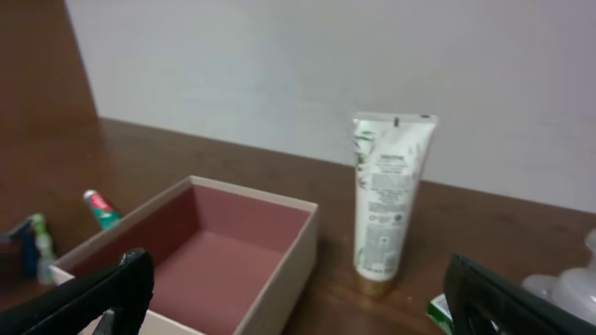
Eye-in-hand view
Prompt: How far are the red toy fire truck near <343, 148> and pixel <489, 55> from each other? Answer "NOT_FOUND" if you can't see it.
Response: NOT_FOUND

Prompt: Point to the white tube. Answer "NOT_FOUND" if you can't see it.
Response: <390, 200>

